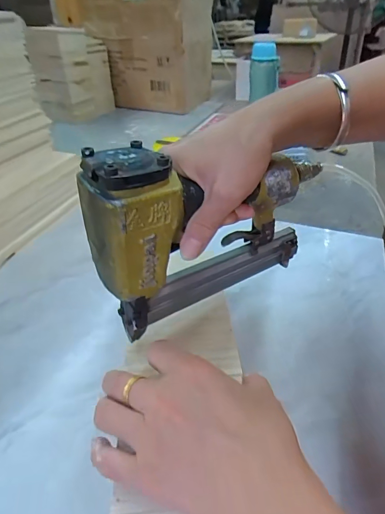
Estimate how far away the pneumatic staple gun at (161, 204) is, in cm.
30.4
